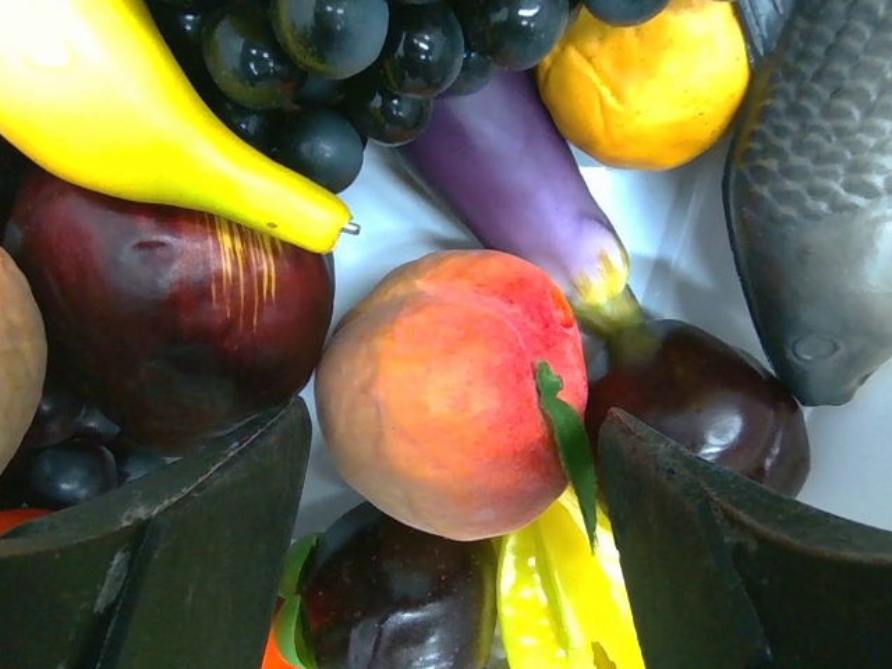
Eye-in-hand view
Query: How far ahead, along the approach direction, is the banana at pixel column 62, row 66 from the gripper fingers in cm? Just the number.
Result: 0.9
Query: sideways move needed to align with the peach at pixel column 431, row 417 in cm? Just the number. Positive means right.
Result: -0.4
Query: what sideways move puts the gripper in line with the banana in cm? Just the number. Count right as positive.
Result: -5.9
